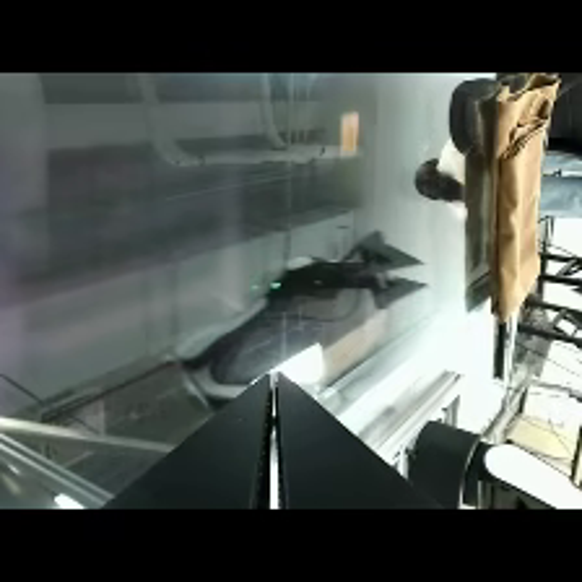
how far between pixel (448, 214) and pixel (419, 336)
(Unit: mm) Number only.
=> 163
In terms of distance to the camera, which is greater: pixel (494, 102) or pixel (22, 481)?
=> pixel (494, 102)
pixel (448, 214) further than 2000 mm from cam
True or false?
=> false
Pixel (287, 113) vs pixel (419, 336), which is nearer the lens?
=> pixel (287, 113)
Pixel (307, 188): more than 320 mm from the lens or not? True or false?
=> true
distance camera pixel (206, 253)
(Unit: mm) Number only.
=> 424
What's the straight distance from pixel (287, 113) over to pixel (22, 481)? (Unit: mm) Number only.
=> 307
